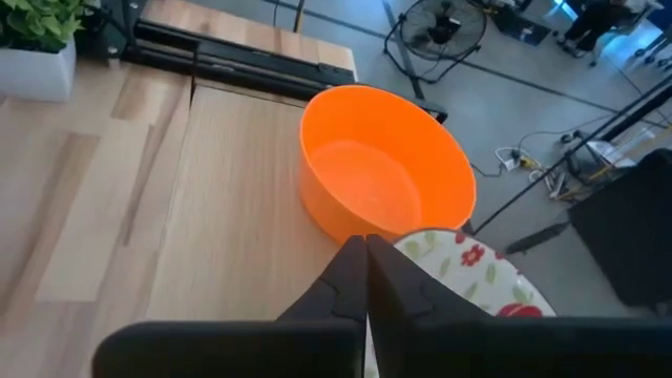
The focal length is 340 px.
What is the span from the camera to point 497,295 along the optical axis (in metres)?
0.16

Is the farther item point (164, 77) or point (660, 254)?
point (660, 254)

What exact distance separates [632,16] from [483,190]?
278.6cm

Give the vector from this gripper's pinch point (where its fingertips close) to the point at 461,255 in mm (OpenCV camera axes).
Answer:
(48, 11, 48)

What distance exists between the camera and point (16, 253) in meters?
0.27

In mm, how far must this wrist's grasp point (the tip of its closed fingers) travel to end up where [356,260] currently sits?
26

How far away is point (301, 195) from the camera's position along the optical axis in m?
0.21

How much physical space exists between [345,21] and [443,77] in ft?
2.62

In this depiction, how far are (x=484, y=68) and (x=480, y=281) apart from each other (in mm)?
2999

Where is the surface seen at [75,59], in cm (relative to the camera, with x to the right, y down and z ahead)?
(-29.4, -15.1, 38.2)

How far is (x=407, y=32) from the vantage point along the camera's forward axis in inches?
86.93

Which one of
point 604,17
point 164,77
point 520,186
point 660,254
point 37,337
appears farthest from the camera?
point 604,17

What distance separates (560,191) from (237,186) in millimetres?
2381

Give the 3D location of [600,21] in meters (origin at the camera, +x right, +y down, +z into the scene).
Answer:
(2.540, -1.635, 3.217)

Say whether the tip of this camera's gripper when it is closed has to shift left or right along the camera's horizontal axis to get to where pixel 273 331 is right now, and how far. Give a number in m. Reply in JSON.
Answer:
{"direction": "left", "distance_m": 0.017}

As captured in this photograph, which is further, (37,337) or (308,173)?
(37,337)

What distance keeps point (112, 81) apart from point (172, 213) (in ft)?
1.04

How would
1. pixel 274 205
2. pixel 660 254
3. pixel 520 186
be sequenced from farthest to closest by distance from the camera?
1. pixel 520 186
2. pixel 660 254
3. pixel 274 205

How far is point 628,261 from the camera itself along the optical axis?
173.0 centimetres

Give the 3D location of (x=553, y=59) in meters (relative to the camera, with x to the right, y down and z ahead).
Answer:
(2.252, -1.367, 3.454)

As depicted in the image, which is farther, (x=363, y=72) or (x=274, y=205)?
(x=363, y=72)

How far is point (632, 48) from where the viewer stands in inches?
134.72

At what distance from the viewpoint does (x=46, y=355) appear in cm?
24.2

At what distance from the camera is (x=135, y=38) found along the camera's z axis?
0.43 m

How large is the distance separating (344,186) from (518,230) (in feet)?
6.02

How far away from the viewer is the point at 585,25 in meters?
3.29

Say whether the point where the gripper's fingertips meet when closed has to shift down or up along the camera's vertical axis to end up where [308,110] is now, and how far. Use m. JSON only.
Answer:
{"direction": "up", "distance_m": 0.067}
